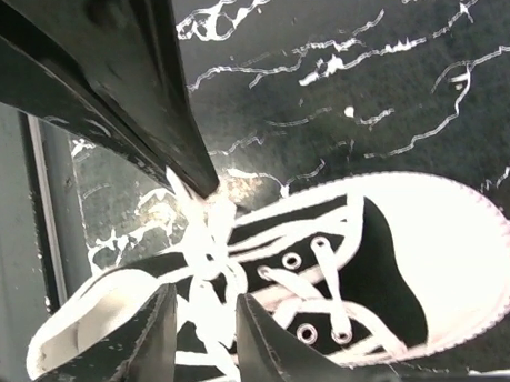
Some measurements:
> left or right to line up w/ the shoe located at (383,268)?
Right.
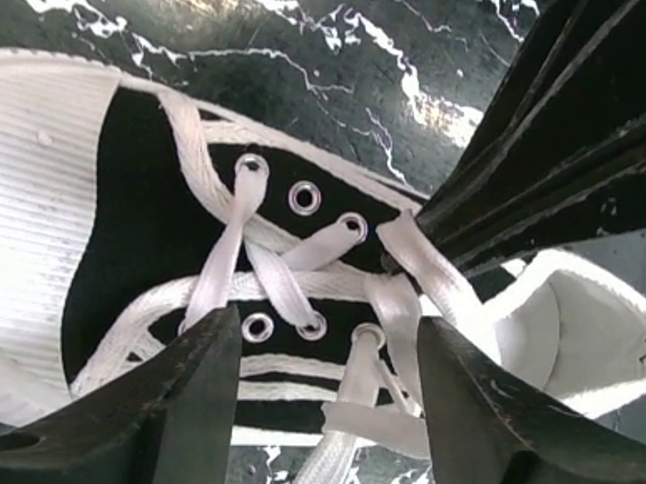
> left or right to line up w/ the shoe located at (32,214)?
Left.
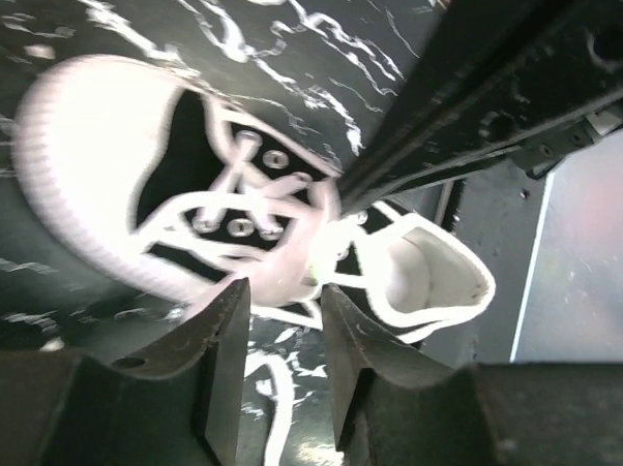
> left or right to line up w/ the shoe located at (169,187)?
Left.
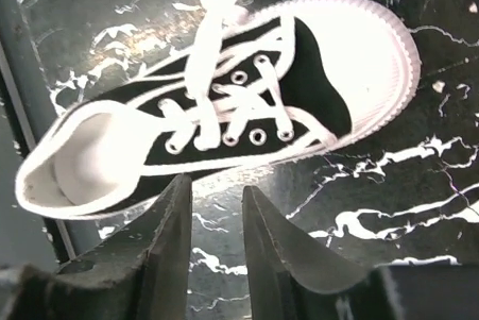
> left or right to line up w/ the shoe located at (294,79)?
Right.
